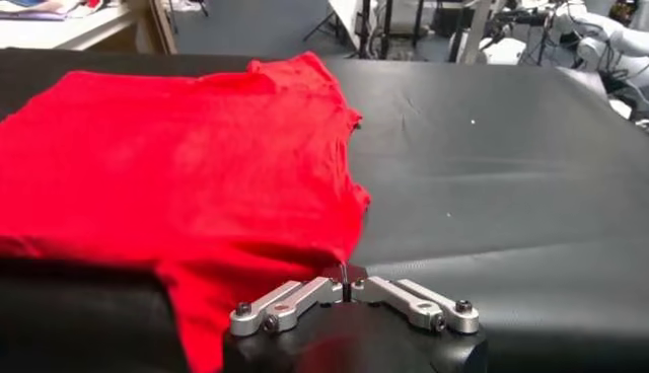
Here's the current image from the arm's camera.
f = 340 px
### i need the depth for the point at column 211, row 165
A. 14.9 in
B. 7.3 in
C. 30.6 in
A

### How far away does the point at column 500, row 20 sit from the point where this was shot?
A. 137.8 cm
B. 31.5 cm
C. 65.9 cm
A

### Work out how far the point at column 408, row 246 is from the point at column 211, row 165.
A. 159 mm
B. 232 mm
B

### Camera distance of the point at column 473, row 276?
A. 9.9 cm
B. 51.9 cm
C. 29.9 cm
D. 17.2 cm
C

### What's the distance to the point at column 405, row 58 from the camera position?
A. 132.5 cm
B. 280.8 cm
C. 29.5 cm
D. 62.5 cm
B

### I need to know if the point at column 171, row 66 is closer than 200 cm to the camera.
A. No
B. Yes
B

